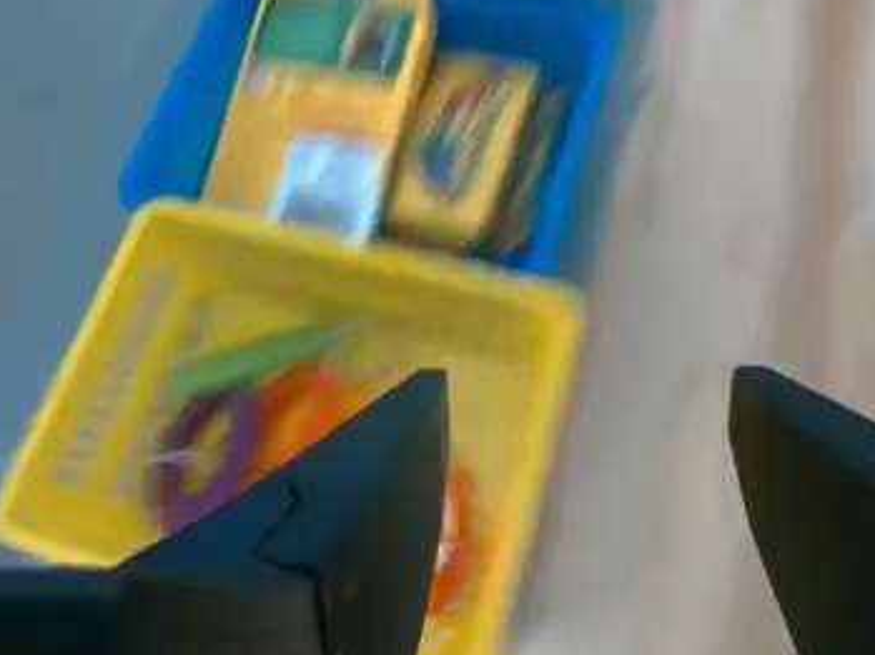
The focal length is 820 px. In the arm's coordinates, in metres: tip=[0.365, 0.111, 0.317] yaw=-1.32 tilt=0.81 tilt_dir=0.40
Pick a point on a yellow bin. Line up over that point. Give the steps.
Yellow bin: at (221, 277)
Spot straight below the gripper: (651, 580)
Offset right in the picture ≈ -0.142 m
Offset up in the picture ≈ 0.090 m
Picture right, in the arm's axes = (cos(yaw), sin(yaw)) = (cos(-1.32), sin(-1.32)) = (0.248, -0.969)
Picture up, in the arm's axes = (-sin(yaw), cos(yaw)) = (0.969, 0.248)
Move = offset right × picture right + offset up × picture up = -0.142 × (0.248, -0.969) + 0.090 × (0.969, 0.248) = (0.052, 0.160) m
Goal = tip + move = (0.365, 0.111) + (0.052, 0.160) = (0.417, 0.271) m
Length of the move = √(0.052² + 0.160²) = 0.168 m
Lined up to begin with (within 0.02 m)? 0.168 ≥ 0.02, so no
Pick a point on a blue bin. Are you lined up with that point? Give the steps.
Blue bin: at (545, 23)
Spot straight below the gripper: (651, 580)
Offset right in the picture ≈ -0.021 m
Offset up in the picture ≈ 0.175 m
Picture right, in the arm's axes = (cos(yaw), sin(yaw)) = (cos(-1.32), sin(-1.32)) = (0.248, -0.969)
Picture up, in the arm's axes = (-sin(yaw), cos(yaw)) = (0.969, 0.248)
Move = offset right × picture right + offset up × picture up = -0.021 × (0.248, -0.969) + 0.175 × (0.969, 0.248) = (0.164, 0.064) m
Goal = tip + move = (0.365, 0.111) + (0.164, 0.064) = (0.529, 0.175) m
Length of the move = √(0.164² + 0.064²) = 0.176 m
Lined up (within 0.02 m)? 0.176 ≥ 0.02, so no
